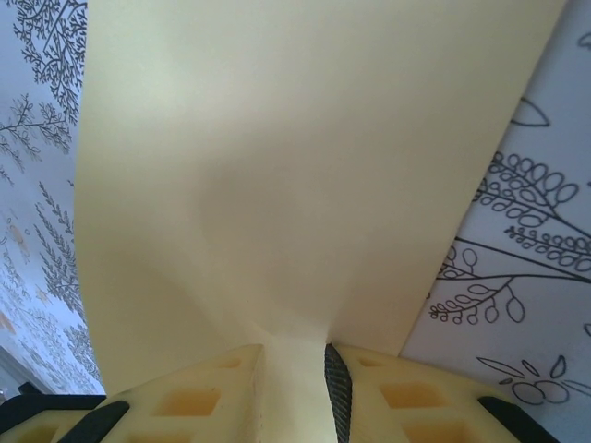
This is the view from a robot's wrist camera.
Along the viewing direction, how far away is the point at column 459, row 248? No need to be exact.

Approximately 6 centimetres.

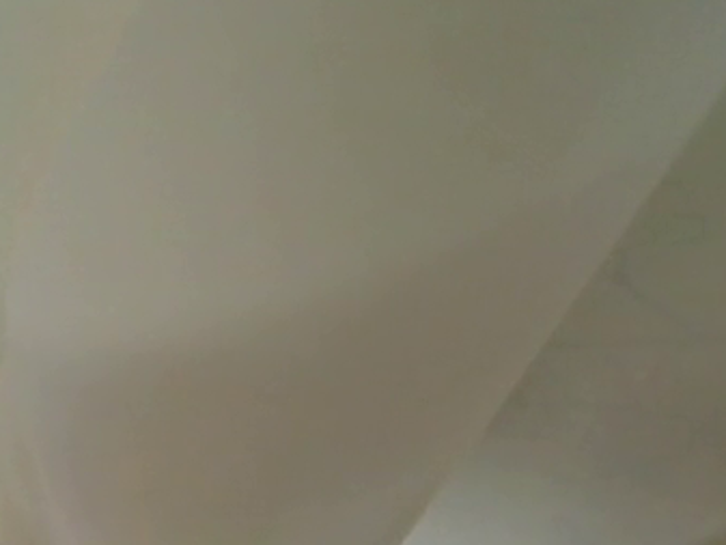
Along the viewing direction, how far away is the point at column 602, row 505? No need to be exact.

Approximately 7 centimetres.

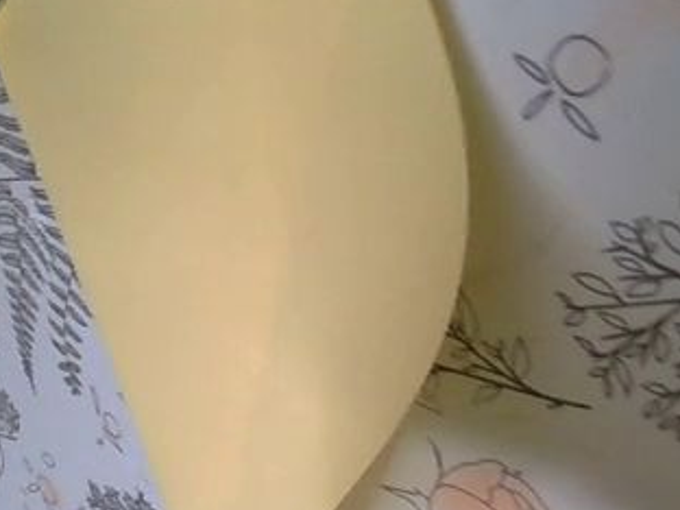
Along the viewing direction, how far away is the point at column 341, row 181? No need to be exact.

Approximately 11 centimetres.

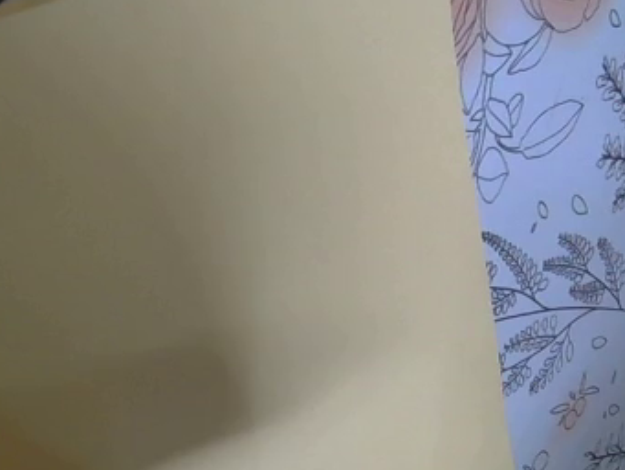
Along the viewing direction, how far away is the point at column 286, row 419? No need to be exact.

Approximately 11 centimetres.

